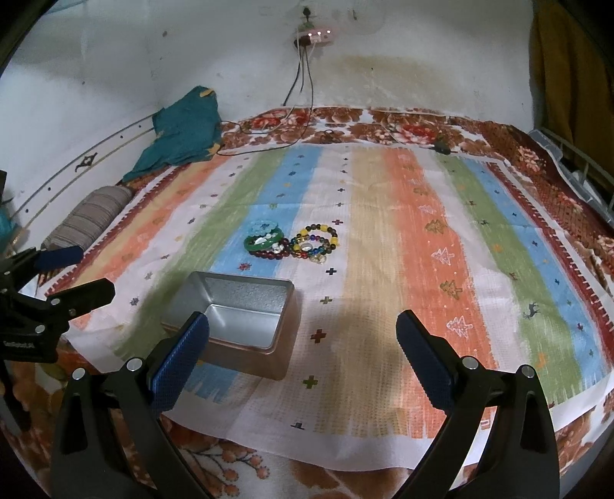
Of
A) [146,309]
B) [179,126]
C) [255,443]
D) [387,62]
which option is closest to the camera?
[255,443]

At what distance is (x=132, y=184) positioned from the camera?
742 millimetres

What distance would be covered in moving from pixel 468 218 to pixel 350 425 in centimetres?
45.1

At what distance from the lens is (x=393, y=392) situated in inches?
8.00

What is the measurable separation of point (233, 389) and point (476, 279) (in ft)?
1.218

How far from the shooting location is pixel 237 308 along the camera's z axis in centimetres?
31.0

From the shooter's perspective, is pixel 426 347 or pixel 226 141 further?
pixel 226 141

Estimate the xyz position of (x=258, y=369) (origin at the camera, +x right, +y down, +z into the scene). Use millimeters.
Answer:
(-50, 123, 220)

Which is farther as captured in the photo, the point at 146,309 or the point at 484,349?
the point at 146,309

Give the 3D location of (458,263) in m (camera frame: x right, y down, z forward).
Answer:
(0.248, 0.020, 0.330)

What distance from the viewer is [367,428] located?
0.173 meters

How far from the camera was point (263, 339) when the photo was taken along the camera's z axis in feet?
0.895

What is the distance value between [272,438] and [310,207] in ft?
1.348

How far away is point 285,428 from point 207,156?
36.82 inches

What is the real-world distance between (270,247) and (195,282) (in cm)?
15.1

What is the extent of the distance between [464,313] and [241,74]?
1268 millimetres

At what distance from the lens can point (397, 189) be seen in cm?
50.3

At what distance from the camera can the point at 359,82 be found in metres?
0.839

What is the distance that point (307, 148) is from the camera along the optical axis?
2.481 ft

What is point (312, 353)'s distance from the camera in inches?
9.77

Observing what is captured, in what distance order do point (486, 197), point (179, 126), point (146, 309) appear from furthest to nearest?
point (179, 126) → point (486, 197) → point (146, 309)

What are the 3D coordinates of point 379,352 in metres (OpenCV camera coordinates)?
(0.083, 0.115, 0.241)

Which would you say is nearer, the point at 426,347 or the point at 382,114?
the point at 426,347
